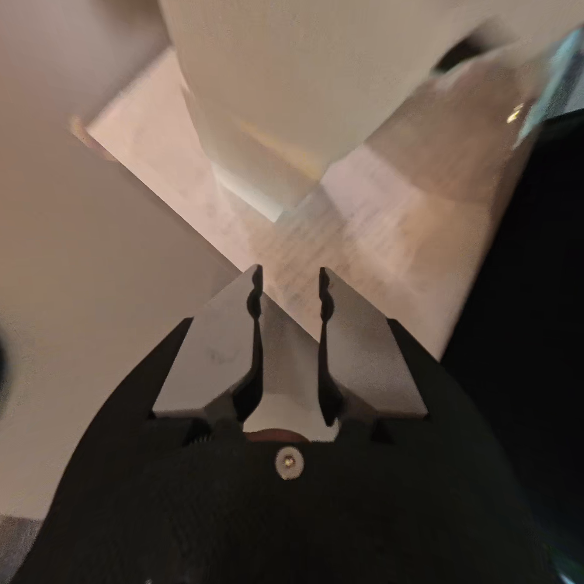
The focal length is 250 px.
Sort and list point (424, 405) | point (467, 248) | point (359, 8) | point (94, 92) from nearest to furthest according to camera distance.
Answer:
point (359, 8)
point (424, 405)
point (94, 92)
point (467, 248)

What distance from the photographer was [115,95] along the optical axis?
147 mm

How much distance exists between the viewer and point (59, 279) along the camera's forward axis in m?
0.15

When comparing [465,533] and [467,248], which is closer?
[465,533]

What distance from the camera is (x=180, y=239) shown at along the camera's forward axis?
16.4 centimetres

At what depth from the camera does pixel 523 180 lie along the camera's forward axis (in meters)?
0.20

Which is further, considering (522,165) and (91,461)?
(522,165)

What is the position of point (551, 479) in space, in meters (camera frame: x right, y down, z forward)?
(0.149, 0.108, 0.141)

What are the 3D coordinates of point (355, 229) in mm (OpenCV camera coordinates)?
(47, -46, 180)

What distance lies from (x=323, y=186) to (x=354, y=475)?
0.17 metres

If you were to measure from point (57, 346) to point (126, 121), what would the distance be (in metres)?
0.15

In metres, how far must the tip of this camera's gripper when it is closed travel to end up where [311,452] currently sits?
0.11

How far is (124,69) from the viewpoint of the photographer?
0.482 feet

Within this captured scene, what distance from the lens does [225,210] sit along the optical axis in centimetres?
16.7

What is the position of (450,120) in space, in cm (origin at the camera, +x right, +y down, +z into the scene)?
(12.0, -12.9, 18.5)

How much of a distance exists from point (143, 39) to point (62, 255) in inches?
5.48

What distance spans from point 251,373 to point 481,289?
202 millimetres

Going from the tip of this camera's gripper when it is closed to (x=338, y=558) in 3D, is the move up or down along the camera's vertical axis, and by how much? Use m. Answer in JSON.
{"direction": "down", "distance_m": 0.057}

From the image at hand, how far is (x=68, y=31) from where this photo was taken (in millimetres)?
139

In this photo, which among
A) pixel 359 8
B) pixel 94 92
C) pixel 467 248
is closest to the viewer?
pixel 359 8

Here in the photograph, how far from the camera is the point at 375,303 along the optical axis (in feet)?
0.60

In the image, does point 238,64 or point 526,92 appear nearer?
point 238,64

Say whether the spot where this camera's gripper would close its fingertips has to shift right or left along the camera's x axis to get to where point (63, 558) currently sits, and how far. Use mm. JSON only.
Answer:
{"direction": "left", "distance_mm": 36}

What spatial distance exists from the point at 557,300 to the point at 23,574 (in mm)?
240

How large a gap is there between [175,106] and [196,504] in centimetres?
19.8

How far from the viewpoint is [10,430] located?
6.14 inches

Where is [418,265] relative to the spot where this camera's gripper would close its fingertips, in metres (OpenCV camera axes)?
(0.096, -0.005, 0.033)
